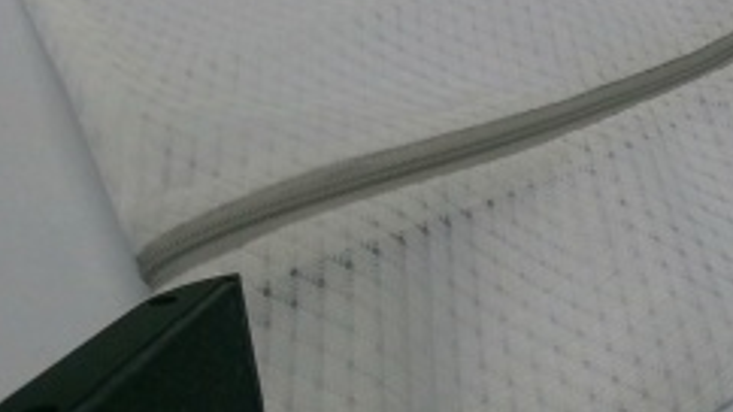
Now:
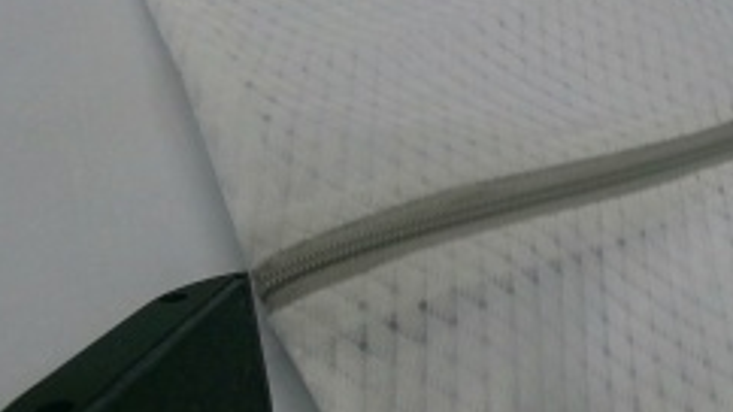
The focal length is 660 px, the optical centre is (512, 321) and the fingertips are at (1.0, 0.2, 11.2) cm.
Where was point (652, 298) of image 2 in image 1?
[521, 250]
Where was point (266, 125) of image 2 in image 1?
[146, 125]
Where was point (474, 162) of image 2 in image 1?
[345, 142]
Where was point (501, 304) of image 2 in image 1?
[367, 265]
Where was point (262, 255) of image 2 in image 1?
[144, 241]
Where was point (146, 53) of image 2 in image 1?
[34, 70]
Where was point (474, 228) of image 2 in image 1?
[343, 200]
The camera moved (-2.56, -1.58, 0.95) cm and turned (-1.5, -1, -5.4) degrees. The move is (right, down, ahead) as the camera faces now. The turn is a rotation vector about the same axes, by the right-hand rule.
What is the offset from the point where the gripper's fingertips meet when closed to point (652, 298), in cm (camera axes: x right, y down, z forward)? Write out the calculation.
Match in image 1: (521, 250)
Lens distortion: small
Without the rotation = (521, 250) rotated by (1.5, 1, 5.4) degrees = (540, 234)
Disparity in x = 540 - 652 = -112 px
Pixels from centre = 540 - 512 = 28 px
Depth = (focal length * move right - pixels from centre * move ahead) / disparity = (660 * (-2.56) - 28 * 0.95) / (-112) = (-1689.6 - 26.6) / (-112) = -1716.2 / (-112) = 15.3 cm
Right of the camera = (x - centre x) * depth / focal length = (652 - 512) * 15.3 / 660 = 3.2 cm
Down from the camera = (y - centre y) * depth / focal length = (298 - 321) * 15.3 / 660 = -0.5 cm
Offset = (right, down, depth) - fingertips = (3.2, -0.5, 15.3) - (1.0, 0.2, 11.2) = (2.2, -0.7, 4.1) cm
If I closed now, would that point be between the fingertips? no
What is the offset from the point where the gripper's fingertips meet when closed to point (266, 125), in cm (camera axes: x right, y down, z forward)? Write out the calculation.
Match in image 1: (146, 125)
Lens distortion: small
Without the rotation = (146, 125) rotated by (1.5, 1, 5.4) degrees = (179, 75)
Disparity in x = 179 - 266 = -87 px
Pixels from centre = 179 - 512 = -333 px
Depth = (focal length * move right - pixels from centre * move ahead) / disparity = (660 * (-2.56) - (-333) * 0.95) / (-87) = (-1689.6 - (-316.35)) / (-87) = -1373.25 / (-87) = 15.8 cm
Right of the camera = (x - centre x) * depth / focal length = (266 - 512) * 15.8 / 660 = -5.9 cm
Down from the camera = (y - centre y) * depth / focal length = (125 - 321) * 15.8 / 660 = -4.7 cm
Offset = (right, down, depth) - fingertips = (-5.9, -4.7, 15.8) - (1.0, 0.2, 11.2) = (-6.9, -4.9, 4.6) cm
If I closed now, would that point be between the fingertips? no
